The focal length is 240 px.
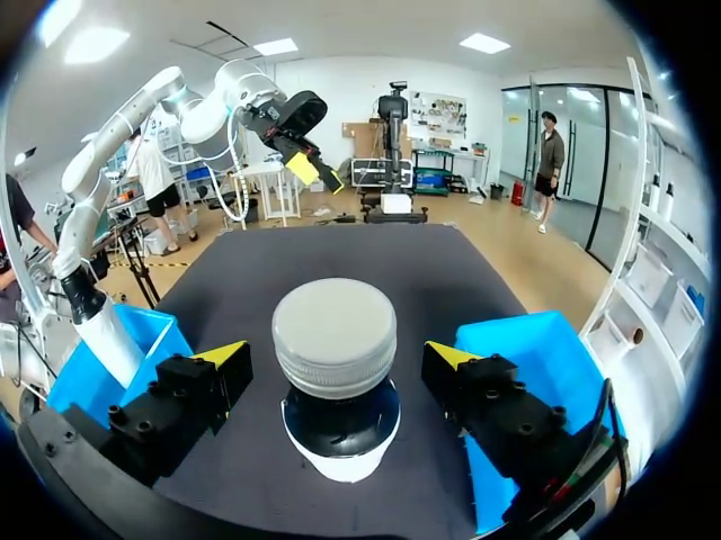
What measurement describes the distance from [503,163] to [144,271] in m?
5.581

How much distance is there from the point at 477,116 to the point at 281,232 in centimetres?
478.8

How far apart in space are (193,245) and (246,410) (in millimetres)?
2596

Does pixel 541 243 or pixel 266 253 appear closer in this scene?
pixel 266 253

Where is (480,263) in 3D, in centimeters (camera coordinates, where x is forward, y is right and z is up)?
(45.5, 28.4, 0.0)

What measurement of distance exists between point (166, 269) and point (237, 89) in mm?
2234

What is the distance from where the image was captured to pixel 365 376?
0.087m

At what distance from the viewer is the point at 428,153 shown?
3.512 metres

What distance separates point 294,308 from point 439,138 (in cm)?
466.5

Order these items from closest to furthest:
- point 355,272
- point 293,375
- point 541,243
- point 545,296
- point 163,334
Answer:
1. point 293,375
2. point 163,334
3. point 355,272
4. point 545,296
5. point 541,243

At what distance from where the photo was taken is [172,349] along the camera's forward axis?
0.222 metres

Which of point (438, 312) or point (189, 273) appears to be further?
point (189, 273)

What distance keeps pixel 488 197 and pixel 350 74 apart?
3.276 m

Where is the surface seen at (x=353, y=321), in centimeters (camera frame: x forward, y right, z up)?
(9.6, 0.2, -2.4)

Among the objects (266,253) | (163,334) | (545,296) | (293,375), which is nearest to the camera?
(293,375)

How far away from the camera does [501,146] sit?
12.175 ft

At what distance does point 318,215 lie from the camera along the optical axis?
9.453 ft

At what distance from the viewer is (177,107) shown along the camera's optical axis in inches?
16.77

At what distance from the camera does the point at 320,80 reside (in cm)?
323.5

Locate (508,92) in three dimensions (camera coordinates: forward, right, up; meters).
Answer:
(2.973, 3.194, 3.404)

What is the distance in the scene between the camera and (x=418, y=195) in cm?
363.2

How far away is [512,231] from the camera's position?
248.3 centimetres

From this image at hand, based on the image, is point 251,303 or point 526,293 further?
point 526,293
